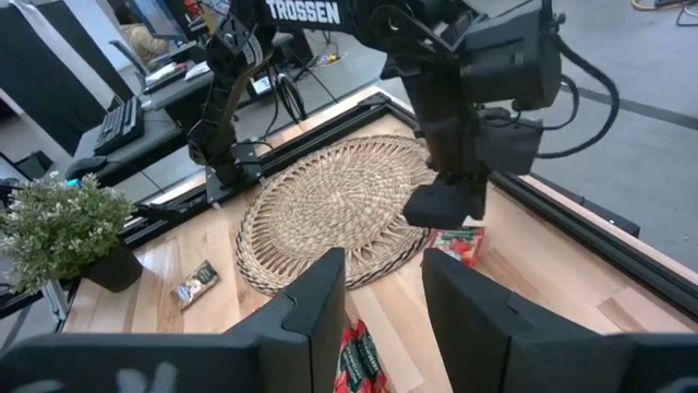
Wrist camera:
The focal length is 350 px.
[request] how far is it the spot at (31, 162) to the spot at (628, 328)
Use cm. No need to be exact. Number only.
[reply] 495
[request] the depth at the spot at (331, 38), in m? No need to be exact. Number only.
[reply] 4.24
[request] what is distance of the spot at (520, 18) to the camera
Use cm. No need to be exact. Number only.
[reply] 26
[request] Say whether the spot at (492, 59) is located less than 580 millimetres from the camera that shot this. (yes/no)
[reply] Yes.
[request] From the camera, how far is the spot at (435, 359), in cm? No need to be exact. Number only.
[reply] 35
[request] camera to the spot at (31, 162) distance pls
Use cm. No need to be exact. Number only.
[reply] 368
